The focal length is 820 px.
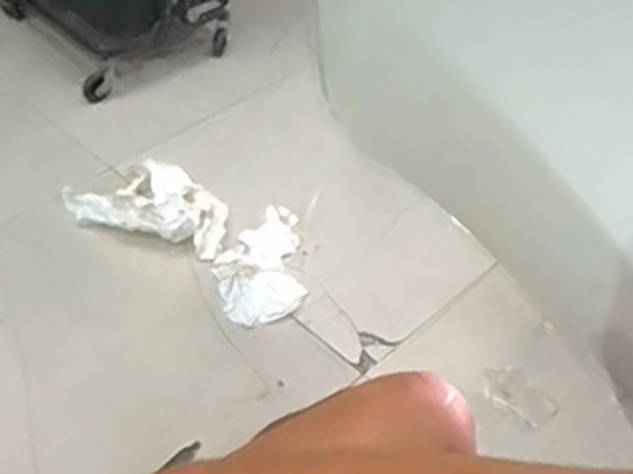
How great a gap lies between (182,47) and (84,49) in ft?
0.749

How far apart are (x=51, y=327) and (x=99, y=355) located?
0.302 feet

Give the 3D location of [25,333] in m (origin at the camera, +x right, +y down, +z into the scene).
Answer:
(-0.456, 0.152, 1.246)

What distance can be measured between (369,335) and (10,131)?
799 millimetres

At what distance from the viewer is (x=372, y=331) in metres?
1.302

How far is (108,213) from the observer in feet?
4.470

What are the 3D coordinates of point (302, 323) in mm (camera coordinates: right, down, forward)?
(-22, 136, 1300)

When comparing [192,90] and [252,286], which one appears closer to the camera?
[252,286]

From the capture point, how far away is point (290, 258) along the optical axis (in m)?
1.398

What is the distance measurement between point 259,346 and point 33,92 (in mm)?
723

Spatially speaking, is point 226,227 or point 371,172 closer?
point 226,227

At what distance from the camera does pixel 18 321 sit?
126.6 centimetres

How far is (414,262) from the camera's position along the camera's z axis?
140.6cm

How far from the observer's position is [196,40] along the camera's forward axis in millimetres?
1766

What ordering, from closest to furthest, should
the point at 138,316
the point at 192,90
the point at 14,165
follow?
1. the point at 138,316
2. the point at 14,165
3. the point at 192,90

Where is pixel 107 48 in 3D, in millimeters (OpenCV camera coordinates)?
(-432, -391, 1675)

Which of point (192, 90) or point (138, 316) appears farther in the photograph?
point (192, 90)

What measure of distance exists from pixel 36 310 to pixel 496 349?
28.36 inches

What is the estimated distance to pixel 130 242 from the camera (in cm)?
134.5

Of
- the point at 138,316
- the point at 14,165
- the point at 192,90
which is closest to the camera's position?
the point at 138,316

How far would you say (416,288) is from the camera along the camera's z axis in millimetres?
1367

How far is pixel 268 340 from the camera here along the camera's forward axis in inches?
50.47

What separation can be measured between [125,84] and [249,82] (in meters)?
0.258
